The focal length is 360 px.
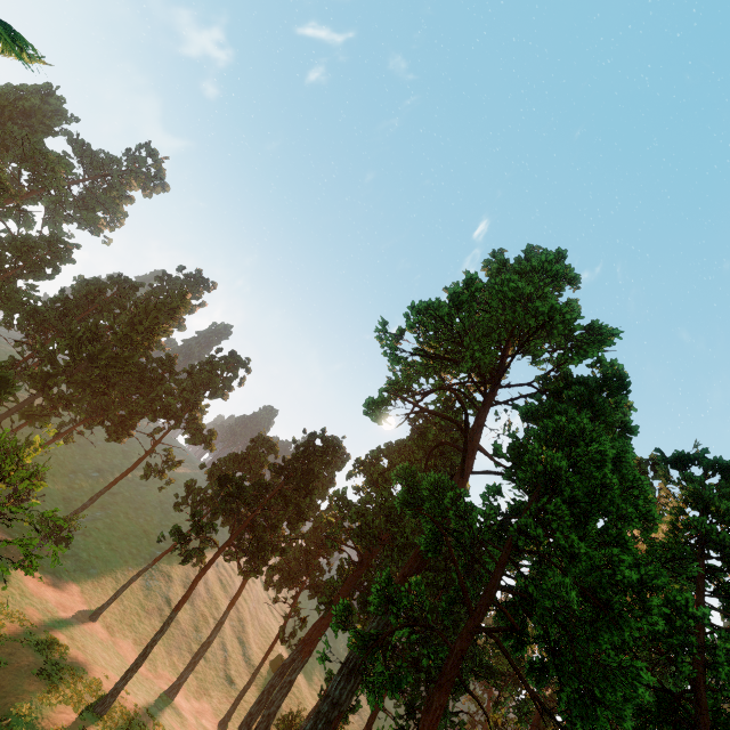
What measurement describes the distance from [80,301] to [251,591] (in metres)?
58.2

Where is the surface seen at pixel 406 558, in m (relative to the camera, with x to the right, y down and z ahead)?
(3.37, 15.64, 29.53)

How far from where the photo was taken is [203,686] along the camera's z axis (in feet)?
133

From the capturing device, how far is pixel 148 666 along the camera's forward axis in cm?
3562

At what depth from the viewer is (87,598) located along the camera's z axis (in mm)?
37406

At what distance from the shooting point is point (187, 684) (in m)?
38.5

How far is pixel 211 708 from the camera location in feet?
126

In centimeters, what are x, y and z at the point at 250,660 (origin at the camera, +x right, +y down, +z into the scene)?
(-1629, 4207, 5188)

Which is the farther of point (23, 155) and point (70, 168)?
point (70, 168)

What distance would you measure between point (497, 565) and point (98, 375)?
4991 cm

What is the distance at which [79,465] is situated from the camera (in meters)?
64.6

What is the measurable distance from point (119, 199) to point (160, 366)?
46.1m

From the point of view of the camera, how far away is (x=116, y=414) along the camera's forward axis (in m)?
49.4

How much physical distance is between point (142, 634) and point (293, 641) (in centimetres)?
4109

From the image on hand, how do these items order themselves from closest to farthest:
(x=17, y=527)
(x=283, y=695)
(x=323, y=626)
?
1. (x=283, y=695)
2. (x=323, y=626)
3. (x=17, y=527)

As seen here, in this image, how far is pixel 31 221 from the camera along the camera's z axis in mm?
66312

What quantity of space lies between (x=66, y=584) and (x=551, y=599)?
45800mm

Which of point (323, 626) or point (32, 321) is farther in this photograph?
point (32, 321)

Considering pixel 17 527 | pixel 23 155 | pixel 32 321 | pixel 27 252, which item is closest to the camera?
pixel 17 527

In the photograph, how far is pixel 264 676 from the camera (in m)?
50.8

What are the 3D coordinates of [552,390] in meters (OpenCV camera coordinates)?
(12.41, 1.70, 24.14)

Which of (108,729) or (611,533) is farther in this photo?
(108,729)

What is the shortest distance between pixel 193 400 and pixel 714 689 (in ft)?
171
